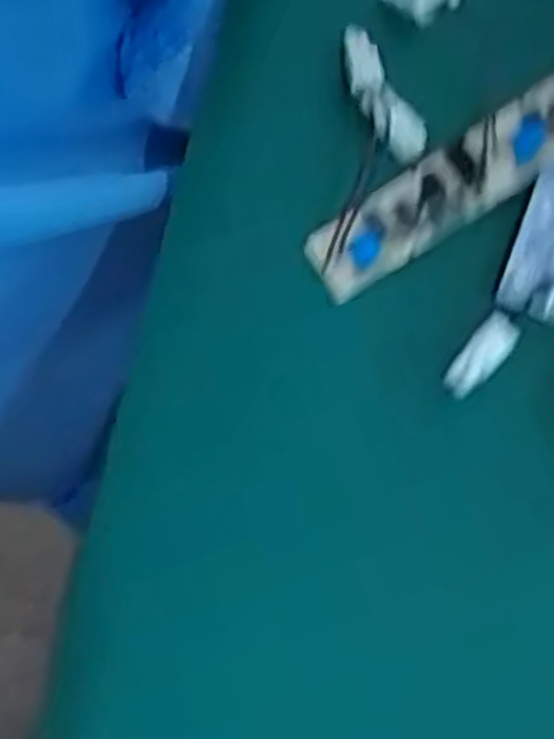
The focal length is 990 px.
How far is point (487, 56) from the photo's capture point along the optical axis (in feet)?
1.126

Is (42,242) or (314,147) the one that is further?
(314,147)

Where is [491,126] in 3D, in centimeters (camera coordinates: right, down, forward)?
(7.4, -8.4, 33.6)

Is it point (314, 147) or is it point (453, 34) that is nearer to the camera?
point (453, 34)

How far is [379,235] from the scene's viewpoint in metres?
0.339

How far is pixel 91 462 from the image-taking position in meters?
0.505

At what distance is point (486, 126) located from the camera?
0.336m

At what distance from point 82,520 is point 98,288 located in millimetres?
185

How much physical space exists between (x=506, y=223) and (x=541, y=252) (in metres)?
0.017

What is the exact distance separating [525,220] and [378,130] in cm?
5.9

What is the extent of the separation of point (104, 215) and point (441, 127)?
0.127 m

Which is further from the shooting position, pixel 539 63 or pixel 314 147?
pixel 314 147

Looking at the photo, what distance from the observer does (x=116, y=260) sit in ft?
1.307

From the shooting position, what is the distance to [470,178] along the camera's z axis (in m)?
0.334

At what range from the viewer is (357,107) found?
0.339 meters

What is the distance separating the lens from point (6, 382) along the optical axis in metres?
0.431

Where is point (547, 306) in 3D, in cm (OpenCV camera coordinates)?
(9.2, -2.2, 33.3)

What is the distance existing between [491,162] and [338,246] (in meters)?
0.059

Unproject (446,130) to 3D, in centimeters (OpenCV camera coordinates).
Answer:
(5.9, -8.4, 34.1)

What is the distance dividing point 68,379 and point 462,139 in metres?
0.213

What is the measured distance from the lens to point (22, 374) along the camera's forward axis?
432 mm
